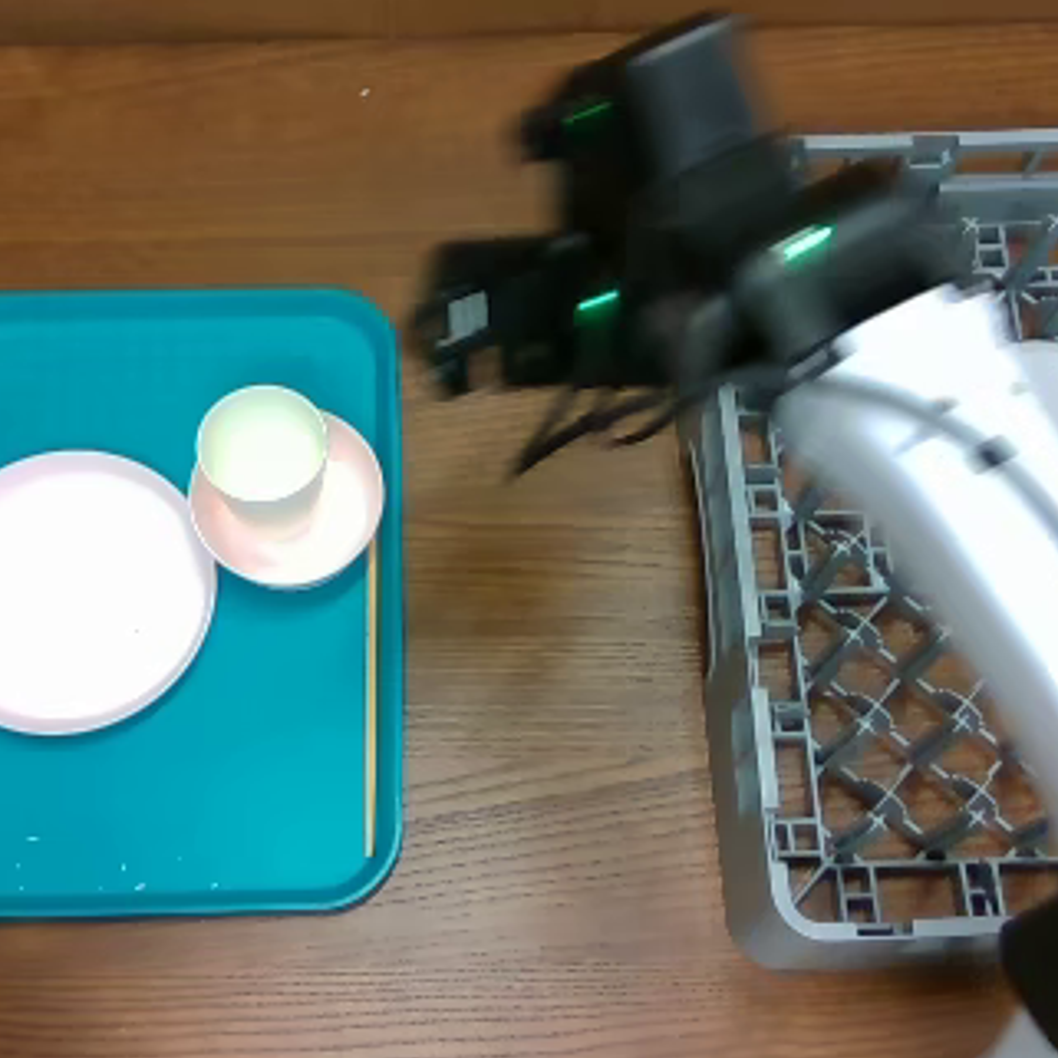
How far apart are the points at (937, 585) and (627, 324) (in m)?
0.187
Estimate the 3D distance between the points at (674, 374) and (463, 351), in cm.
10.1
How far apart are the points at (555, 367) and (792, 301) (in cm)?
17.8
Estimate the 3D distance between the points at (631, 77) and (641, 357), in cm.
12.2
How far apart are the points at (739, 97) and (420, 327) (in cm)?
21.6
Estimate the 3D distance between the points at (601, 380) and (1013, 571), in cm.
25.0
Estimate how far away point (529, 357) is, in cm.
65.2
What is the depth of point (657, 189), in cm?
56.5
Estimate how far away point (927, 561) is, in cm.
48.7
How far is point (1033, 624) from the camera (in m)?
0.451
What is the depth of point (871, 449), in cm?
48.3
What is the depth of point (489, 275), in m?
0.654
